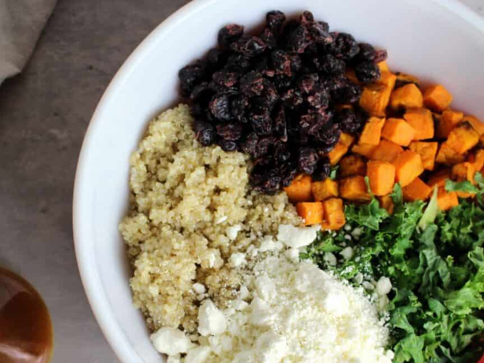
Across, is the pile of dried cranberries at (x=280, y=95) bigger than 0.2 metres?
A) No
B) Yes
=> A
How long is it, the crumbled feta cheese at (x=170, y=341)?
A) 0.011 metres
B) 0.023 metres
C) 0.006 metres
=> B
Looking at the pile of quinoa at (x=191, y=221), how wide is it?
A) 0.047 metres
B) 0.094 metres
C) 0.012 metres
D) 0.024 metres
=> B
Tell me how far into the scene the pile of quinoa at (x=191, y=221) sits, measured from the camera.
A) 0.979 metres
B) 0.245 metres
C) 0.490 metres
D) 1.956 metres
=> C
